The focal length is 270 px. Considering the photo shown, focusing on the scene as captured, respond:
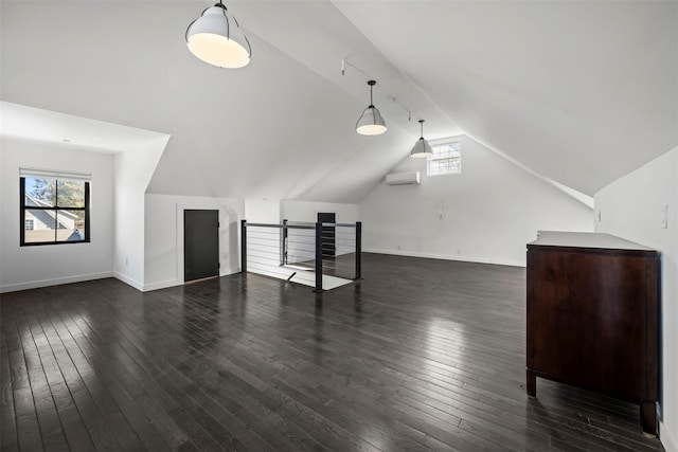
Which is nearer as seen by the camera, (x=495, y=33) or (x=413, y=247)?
(x=495, y=33)

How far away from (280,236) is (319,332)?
389 cm

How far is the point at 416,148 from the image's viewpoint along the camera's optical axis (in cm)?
539

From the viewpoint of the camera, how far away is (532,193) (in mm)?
6582

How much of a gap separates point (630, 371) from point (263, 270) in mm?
5794

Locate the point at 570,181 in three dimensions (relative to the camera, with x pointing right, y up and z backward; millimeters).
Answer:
(3509, 675, -4133)

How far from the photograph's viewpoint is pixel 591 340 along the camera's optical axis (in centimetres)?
176

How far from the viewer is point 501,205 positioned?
7008 mm

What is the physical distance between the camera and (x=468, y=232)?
7.50m

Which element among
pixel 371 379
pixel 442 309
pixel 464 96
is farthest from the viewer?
pixel 442 309

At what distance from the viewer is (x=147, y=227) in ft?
15.1

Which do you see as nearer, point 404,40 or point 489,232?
point 404,40

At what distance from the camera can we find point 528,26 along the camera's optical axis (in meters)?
1.30

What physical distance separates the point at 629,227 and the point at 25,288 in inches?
323

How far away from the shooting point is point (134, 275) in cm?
493

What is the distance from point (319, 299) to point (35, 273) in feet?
16.4

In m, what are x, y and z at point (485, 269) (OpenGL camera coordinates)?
(3.47, -1.03, -6.45)

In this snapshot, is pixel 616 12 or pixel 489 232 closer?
pixel 616 12

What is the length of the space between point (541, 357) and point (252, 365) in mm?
2252

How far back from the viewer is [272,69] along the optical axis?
11.3 ft

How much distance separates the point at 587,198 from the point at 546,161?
2313 mm

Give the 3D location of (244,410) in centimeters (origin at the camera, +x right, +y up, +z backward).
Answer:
(-64, -124, -183)

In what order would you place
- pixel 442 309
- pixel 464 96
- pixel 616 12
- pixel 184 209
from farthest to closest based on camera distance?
1. pixel 184 209
2. pixel 442 309
3. pixel 464 96
4. pixel 616 12
